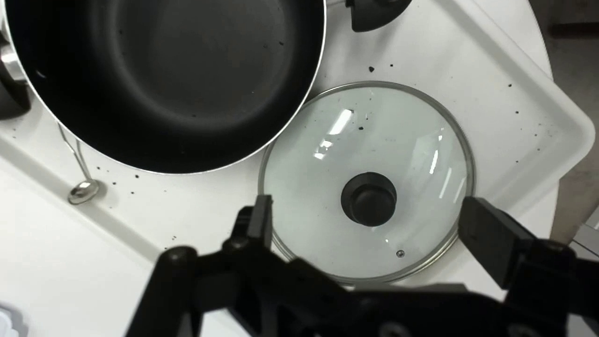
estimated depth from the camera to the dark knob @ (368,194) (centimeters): 37.8
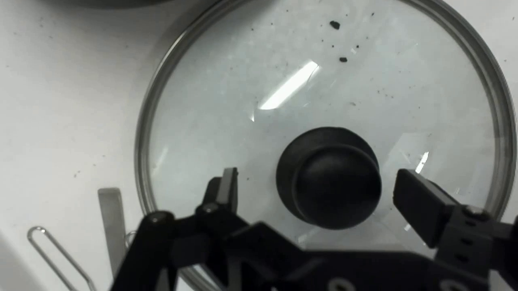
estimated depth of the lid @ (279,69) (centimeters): 20.5
